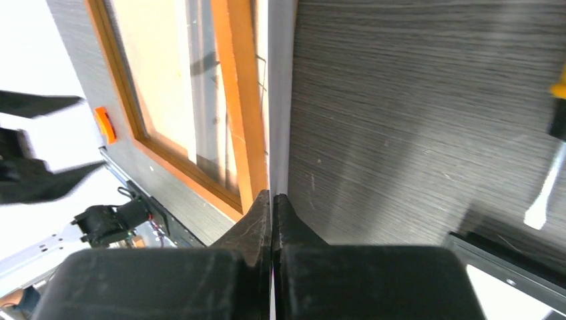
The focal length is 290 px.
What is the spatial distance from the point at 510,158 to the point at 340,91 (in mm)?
100

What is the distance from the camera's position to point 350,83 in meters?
0.185

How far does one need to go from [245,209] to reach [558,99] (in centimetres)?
24.4

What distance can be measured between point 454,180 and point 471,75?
0.059 metres

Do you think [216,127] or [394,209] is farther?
[216,127]

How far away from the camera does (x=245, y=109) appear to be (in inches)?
9.26

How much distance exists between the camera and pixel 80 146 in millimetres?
845

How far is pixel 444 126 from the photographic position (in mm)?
156

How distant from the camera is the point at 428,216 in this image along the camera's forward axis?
0.186 meters

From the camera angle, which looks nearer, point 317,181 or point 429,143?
point 429,143

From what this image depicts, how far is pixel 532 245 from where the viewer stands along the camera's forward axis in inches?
5.92

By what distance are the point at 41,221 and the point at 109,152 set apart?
0.304 meters

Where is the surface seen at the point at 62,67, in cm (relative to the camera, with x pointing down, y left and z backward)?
(-24.7, 55.7, -73.2)

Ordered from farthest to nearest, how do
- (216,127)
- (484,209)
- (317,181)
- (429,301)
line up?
(216,127) > (317,181) > (484,209) > (429,301)

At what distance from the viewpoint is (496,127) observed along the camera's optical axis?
0.456 ft

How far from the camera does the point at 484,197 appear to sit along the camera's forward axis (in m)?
0.156

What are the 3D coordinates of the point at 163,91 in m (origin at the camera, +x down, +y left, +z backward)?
(-0.095, 0.151, -0.375)
